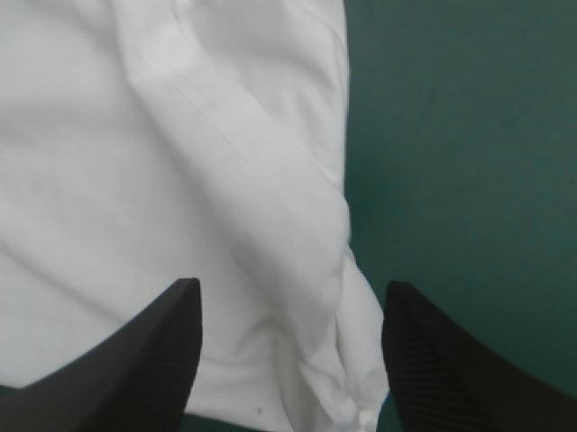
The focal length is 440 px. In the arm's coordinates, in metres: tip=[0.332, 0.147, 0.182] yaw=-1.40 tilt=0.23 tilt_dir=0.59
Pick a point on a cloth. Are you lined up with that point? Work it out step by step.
Cloth: at (173, 130)
Spot straight below the gripper: (306, 243)
Error right in the image: about -0.062 m
Error up in the image: about 0.048 m
Image right, in the arm's axes = (cos(yaw), sin(yaw)) = (cos(-1.40), sin(-1.40)) = (0.170, -0.985)
Image up, in the arm's axes = (-sin(yaw), cos(yaw)) = (0.985, 0.170)
Move = error right * image right + error up * image up = -0.062 * (0.170, -0.985) + 0.048 * (0.985, 0.170) = (0.037, 0.069) m
Target = tip + move = (0.332, 0.147) + (0.037, 0.069) = (0.369, 0.216) m
Distance to move = sqrt(0.037^2 + 0.069^2) = 0.078 m
Lined up (within 0.02 m)? 0.078 >= 0.02, so no
